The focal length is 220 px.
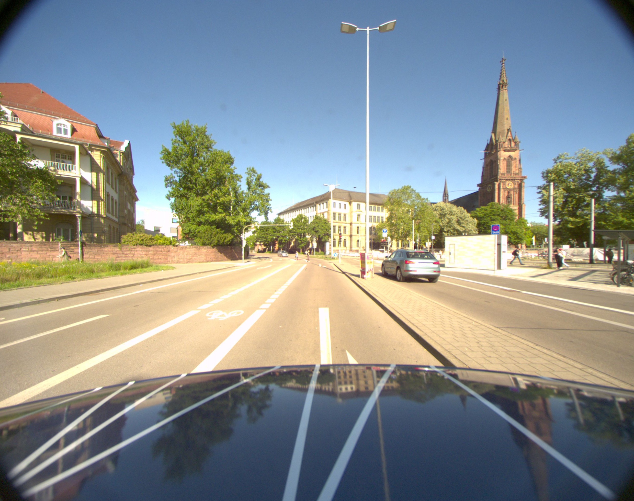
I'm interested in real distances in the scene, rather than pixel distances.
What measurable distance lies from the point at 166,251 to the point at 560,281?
33.3 meters

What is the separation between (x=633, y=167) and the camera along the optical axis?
3398 centimetres

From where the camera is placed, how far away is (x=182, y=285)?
1183 cm

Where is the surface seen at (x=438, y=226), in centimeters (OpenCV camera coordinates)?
(3294, -727, 6113)

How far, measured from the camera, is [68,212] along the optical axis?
85.7ft

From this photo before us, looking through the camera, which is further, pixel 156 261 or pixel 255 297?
pixel 156 261

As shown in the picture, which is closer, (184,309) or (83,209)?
(184,309)

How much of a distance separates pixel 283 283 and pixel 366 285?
4.36 metres

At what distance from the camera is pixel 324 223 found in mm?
67973

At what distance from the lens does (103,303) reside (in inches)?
311

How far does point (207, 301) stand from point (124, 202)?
4620 cm

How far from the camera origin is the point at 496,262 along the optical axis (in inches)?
674

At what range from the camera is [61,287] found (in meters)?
10.3

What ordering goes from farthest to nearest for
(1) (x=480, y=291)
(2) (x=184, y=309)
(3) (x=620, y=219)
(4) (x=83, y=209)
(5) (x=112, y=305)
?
1. (3) (x=620, y=219)
2. (4) (x=83, y=209)
3. (1) (x=480, y=291)
4. (5) (x=112, y=305)
5. (2) (x=184, y=309)

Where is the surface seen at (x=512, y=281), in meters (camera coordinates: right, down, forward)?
(10.31, 1.53, 11.85)

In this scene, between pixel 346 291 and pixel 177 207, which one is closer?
pixel 346 291

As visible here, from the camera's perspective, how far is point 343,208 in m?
79.5

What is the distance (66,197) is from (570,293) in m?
51.6

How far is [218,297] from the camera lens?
28.1 ft

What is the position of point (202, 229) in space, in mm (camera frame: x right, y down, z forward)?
(-16133, -3294, 31018)

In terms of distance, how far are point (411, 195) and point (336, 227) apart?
25.9m

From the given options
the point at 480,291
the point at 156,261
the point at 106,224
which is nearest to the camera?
the point at 480,291

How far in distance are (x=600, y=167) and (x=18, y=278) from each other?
241 feet
